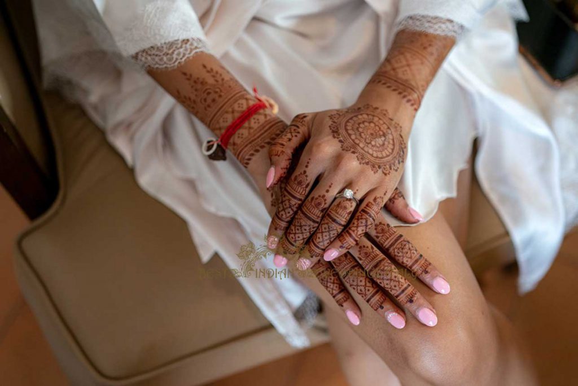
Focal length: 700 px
how long is the red thread bracelet @ (235, 125)
(Unit: m) Round it.
Approximately 0.08 m.

How far do you reckon the red thread bracelet @ (235, 125) is from the knotted red string @ (242, 119) (m)? Round it.
0.01 m

What depth would a depth sensor at the camera report for the red thread bracelet @ (235, 125) (m)? Round it.
About 0.68 m.

From where this photo was taken, how far away is the white lace cuff @ (170, 53) (m)? Round it.
Maybe 0.69 m.

